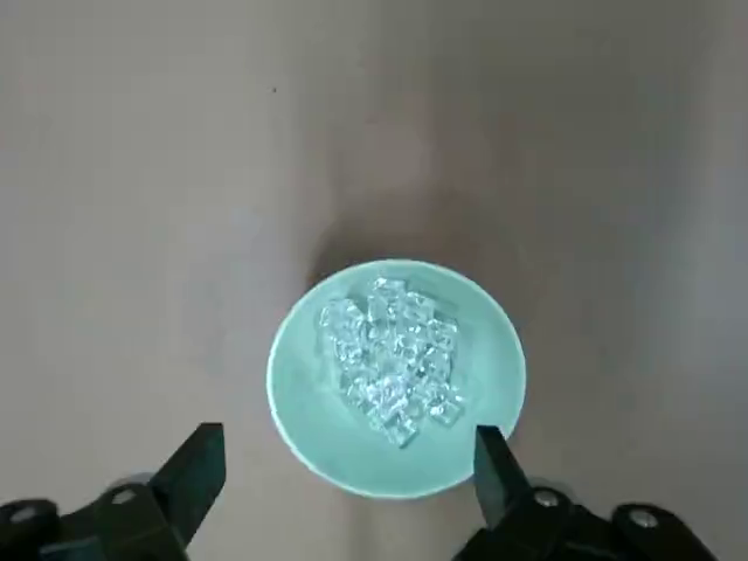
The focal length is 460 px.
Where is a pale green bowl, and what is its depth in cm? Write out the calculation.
Location: (329, 437)
Edge pixels: (309, 467), (480, 287)
Size in pixels = √((480 − 309)² + (467 − 287)²) = 248 px
Physical size ≈ 13.7 cm
Distance from the camera = focal length × physical size / size in pixels = 460 × 13.7 / 248 = 25.4 cm
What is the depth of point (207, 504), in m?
0.129
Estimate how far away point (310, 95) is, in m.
0.252
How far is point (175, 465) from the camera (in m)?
0.113
